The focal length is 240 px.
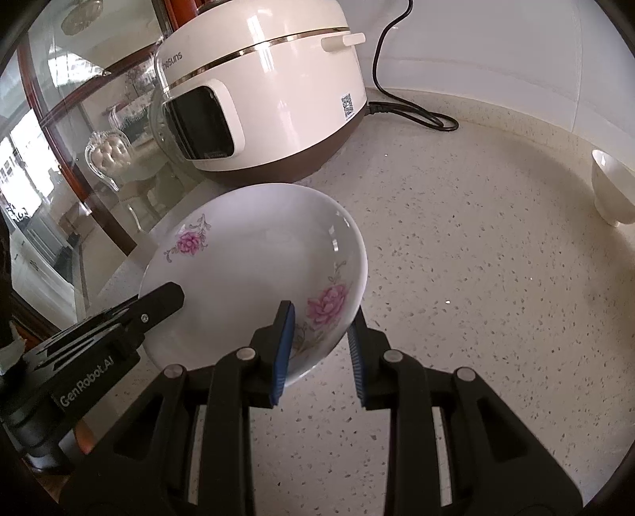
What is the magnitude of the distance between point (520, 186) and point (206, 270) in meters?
0.325

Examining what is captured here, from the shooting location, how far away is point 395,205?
22.6cm

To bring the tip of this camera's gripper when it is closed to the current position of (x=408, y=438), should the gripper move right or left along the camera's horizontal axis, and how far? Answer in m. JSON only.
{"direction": "right", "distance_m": 0.021}

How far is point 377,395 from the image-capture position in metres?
0.067

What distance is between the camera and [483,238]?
179 mm

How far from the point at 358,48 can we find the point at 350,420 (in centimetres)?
50.9

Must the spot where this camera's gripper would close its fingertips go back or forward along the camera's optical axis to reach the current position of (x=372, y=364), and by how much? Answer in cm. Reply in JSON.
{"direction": "back", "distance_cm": 5.3}

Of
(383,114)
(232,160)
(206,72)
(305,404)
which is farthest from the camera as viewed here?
(383,114)

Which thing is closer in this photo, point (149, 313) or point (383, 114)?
point (149, 313)

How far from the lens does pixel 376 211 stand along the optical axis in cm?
22.5

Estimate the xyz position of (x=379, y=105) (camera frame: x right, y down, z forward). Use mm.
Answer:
(95, -237, 332)

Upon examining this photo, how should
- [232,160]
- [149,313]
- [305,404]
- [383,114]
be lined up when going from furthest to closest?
[383,114] → [232,160] → [305,404] → [149,313]

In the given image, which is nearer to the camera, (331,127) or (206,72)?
(206,72)

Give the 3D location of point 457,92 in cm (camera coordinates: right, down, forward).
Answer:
(22.9, -26.8, 29.3)

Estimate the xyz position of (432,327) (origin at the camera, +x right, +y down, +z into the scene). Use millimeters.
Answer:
(75, 49, 147)

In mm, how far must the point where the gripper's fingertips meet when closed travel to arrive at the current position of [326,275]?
25

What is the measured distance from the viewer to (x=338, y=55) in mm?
200

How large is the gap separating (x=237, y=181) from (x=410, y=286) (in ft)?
0.697

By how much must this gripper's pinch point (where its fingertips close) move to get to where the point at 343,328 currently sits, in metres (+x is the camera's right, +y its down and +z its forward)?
(0.009, -0.005, -0.027)

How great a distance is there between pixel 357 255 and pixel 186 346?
0.113m

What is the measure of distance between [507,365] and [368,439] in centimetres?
10.1

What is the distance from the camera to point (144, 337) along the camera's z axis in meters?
0.113

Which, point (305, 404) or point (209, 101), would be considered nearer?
point (305, 404)

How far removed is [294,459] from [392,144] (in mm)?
348

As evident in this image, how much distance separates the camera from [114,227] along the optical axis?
0.341 m

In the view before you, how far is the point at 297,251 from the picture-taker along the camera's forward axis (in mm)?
150

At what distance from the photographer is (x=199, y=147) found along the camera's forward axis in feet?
0.746
